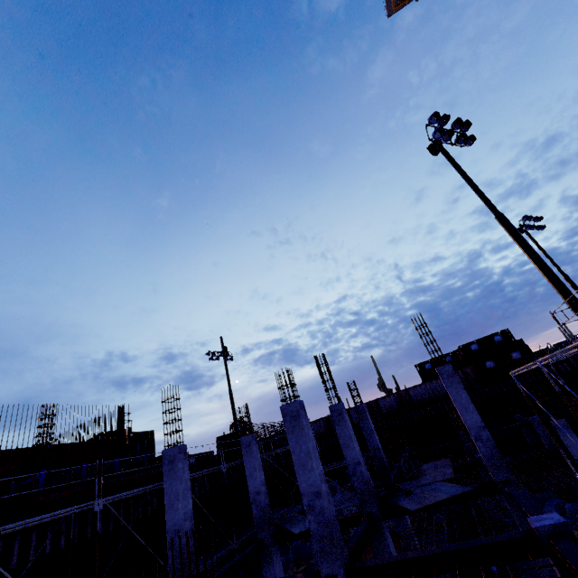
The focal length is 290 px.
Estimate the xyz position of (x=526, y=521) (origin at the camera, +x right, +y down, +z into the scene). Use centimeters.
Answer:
(781, 766, 952)

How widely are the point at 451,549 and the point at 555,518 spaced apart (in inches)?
89.1

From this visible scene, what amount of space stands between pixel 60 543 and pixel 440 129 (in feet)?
78.1

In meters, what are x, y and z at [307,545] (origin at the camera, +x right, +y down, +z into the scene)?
(1.15, 15.88, 17.92)

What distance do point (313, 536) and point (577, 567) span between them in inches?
211

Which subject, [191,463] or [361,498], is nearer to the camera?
[361,498]

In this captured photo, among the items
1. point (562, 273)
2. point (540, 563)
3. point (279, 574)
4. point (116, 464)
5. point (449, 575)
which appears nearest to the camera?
point (540, 563)

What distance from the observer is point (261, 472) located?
46.2ft

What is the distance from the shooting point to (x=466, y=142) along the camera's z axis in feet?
48.5

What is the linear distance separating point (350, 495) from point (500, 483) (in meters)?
8.06

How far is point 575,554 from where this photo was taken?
500cm

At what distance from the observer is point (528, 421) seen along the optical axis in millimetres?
21578

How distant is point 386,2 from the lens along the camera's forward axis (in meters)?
39.6

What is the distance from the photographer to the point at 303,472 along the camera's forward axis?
8250mm

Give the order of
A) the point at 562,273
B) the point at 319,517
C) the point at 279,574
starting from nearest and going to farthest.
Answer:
1. the point at 319,517
2. the point at 279,574
3. the point at 562,273

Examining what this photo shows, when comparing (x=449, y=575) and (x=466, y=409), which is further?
(x=449, y=575)

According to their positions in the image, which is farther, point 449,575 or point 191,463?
point 191,463

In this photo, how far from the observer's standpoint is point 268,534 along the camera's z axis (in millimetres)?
12664

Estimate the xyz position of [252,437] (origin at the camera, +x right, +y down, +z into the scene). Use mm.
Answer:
(-1858, 7546, 14680)

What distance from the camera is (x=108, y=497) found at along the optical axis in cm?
1169

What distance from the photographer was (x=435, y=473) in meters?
14.1

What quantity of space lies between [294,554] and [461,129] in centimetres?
2611

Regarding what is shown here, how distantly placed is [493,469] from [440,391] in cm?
2740
